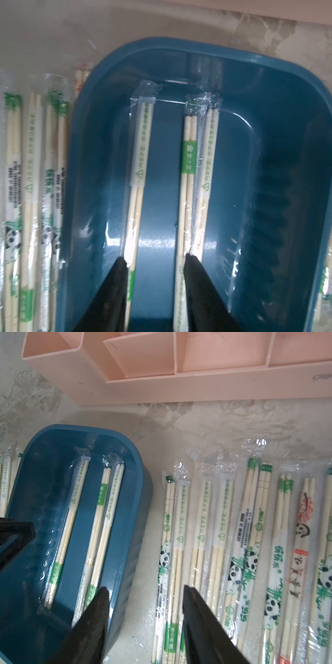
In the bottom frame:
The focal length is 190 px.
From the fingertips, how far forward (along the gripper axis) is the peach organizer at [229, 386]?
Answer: approx. 15 cm
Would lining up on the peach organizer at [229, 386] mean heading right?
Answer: yes
